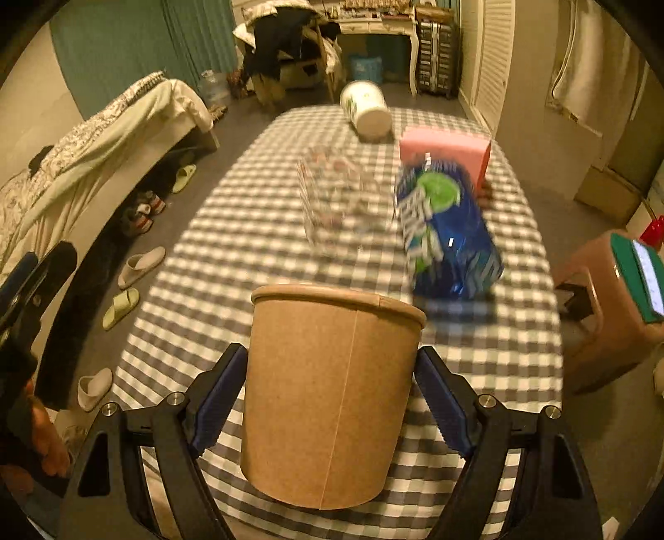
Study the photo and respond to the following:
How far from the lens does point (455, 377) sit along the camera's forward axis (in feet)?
0.264

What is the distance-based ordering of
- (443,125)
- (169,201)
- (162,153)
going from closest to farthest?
(443,125) < (162,153) < (169,201)

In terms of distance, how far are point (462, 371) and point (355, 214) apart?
6.54 inches

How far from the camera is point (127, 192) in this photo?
876 millimetres

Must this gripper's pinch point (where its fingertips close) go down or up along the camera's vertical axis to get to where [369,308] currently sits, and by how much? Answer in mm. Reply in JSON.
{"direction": "up", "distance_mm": 26}

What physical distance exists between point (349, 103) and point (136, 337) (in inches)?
15.53

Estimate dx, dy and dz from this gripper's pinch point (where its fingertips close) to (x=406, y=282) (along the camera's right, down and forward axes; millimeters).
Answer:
(57, -34, 65)

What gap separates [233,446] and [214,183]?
1338 millimetres

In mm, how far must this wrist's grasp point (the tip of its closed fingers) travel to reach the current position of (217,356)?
102

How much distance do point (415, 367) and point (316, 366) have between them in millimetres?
50

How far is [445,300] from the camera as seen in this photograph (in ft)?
0.587

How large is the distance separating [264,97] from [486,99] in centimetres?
154.8

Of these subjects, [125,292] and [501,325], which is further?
[125,292]

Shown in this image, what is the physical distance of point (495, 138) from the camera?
2.850 ft

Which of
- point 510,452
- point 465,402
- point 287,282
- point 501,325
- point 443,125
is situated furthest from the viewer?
point 443,125

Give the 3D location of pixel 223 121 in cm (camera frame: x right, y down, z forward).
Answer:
(-91.2, -132.1, 172.8)

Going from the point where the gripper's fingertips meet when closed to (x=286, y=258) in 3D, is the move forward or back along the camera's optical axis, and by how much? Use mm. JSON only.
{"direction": "forward", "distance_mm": 89}

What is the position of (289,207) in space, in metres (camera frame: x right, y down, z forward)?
(-0.043, -0.073, 0.254)

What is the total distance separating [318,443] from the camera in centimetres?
7.5

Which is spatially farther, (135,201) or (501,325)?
(135,201)

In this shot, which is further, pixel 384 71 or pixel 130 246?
pixel 384 71

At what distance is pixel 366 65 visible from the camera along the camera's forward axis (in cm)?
164.7

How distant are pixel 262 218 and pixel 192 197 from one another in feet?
3.837

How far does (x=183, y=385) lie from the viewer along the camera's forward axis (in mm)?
163

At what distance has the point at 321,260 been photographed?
21.4 centimetres

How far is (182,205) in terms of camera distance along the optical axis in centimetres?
112.5

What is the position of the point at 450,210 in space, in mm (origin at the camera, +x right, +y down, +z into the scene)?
(76, -43, 146)
